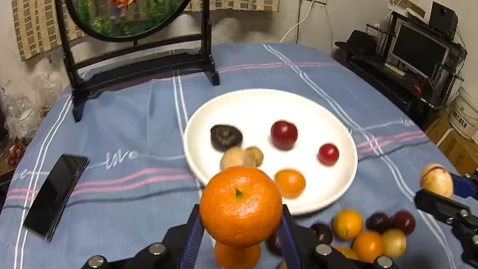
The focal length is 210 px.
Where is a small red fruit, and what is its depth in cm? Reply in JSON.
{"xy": [328, 153], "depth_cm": 28.2}
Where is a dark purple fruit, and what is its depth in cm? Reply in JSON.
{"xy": [378, 223], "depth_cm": 21.3}
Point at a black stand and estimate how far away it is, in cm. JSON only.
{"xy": [83, 89], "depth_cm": 39.0}
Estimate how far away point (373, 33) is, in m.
1.10
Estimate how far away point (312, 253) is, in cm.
7.5
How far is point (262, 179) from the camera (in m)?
0.10
